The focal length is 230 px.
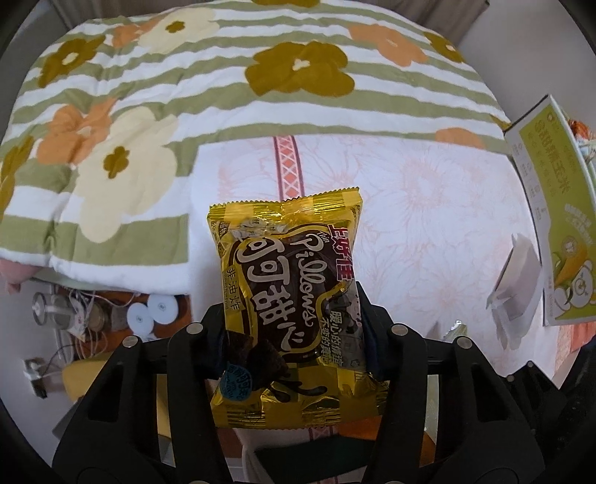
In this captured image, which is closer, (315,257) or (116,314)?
(315,257)

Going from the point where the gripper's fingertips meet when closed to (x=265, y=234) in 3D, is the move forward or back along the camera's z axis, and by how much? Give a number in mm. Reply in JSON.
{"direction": "back", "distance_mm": 28}

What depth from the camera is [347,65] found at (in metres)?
0.48

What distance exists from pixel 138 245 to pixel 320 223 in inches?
12.88

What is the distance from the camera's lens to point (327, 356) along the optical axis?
0.08 meters

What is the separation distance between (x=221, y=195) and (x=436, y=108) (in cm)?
64.0

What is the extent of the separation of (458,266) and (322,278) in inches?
5.93

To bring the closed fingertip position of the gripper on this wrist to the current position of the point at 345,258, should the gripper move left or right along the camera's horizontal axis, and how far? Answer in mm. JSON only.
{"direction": "right", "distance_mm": 21}

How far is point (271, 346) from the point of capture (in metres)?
0.08

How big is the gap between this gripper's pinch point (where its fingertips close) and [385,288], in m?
0.07

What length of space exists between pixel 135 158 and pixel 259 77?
0.993 feet

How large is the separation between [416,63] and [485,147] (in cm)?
35.8

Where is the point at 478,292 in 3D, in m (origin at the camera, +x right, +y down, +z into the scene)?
(0.168, 0.060, 0.159)

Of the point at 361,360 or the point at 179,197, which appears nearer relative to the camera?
the point at 361,360

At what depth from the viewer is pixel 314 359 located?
7.9 centimetres

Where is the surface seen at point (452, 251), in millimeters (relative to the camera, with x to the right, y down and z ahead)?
(134, 20, 165)

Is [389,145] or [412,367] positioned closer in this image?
[412,367]

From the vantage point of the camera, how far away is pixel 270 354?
77mm

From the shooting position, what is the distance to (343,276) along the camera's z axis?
92mm

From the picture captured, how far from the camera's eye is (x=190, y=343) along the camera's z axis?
0.224 ft

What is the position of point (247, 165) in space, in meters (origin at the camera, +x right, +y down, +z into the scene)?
(-0.037, -0.046, 0.162)

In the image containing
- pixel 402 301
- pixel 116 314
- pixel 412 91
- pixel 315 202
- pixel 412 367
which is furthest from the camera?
pixel 116 314

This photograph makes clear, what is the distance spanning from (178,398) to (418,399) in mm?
66

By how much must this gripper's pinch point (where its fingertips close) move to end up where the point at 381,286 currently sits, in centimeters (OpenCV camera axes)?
(5.9, 0.7, 2.0)

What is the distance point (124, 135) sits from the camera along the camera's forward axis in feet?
1.10

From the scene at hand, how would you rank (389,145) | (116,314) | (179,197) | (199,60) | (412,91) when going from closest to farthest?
1. (389,145)
2. (179,197)
3. (199,60)
4. (412,91)
5. (116,314)

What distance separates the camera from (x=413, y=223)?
0.547ft
